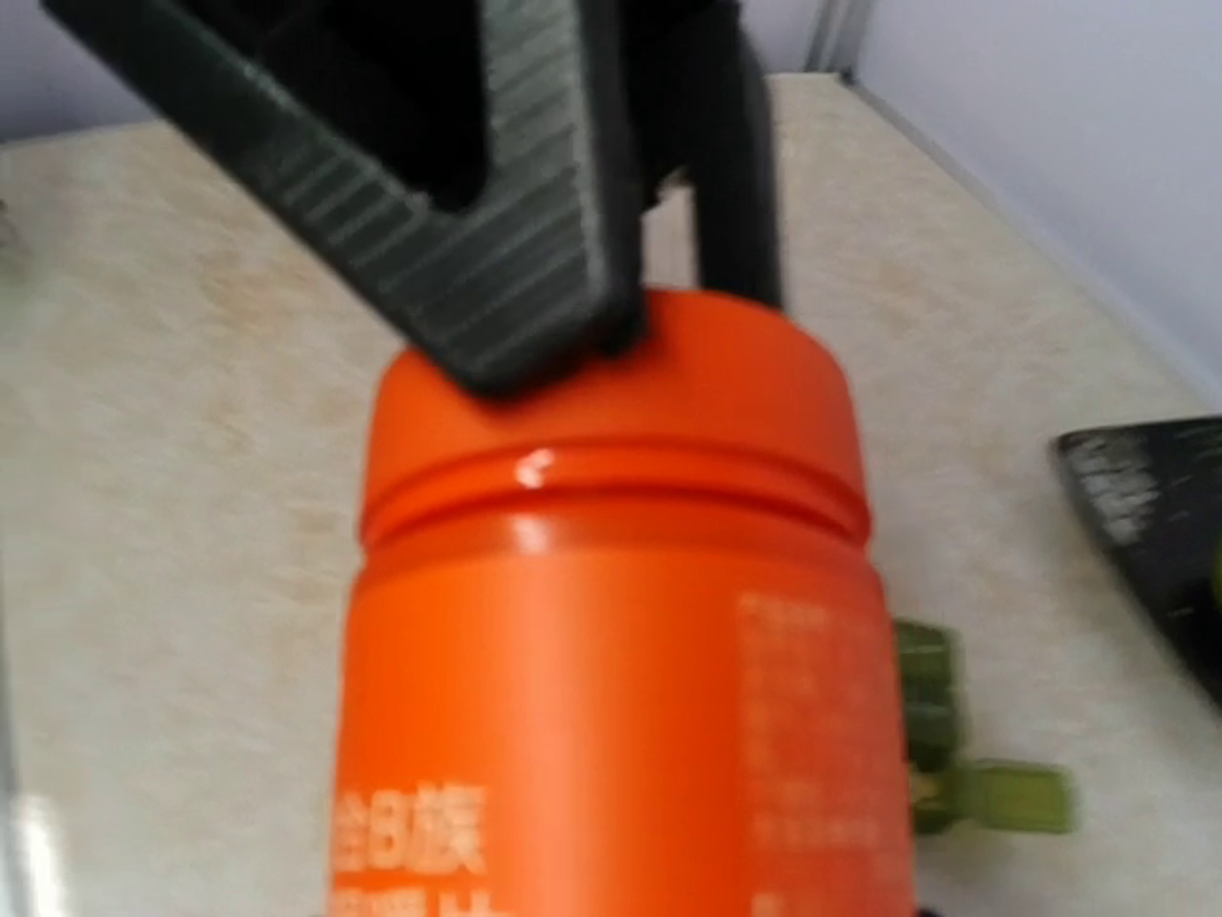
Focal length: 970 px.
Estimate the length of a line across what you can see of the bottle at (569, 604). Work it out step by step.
Real span ≈ 4.4 cm
Edge pixels: (352, 604), (883, 604)
Apparent span = 883 - 352 = 531 px
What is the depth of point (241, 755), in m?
0.336
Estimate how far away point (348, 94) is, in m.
0.118
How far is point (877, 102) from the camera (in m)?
0.874
